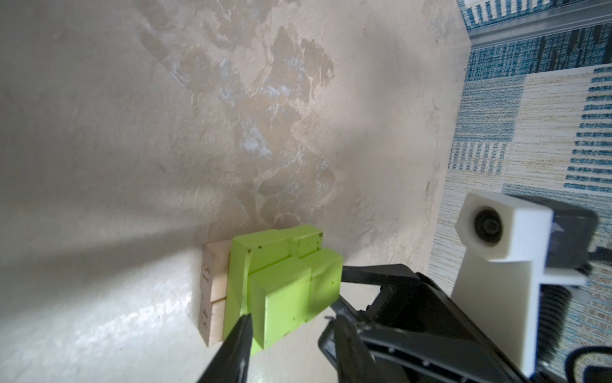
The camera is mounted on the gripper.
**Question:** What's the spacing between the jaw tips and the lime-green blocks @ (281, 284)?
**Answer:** 1 centimetre

